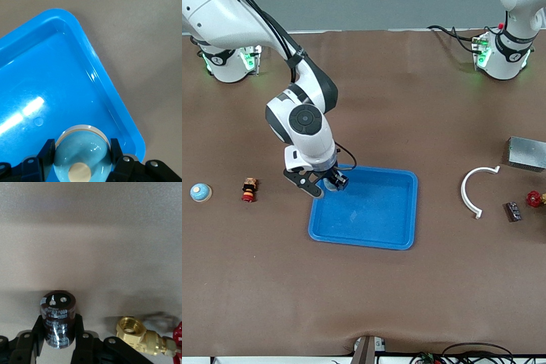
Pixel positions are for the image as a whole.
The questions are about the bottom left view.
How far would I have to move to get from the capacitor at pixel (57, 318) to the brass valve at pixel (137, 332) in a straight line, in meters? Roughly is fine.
Around 0.08 meters.

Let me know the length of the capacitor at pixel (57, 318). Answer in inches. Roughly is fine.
Around 2 inches.

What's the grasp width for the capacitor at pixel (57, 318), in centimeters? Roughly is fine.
Around 3 centimeters.

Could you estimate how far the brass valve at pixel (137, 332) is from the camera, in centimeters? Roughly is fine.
Around 14 centimeters.

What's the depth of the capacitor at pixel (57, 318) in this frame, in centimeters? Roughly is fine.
Around 12 centimeters.

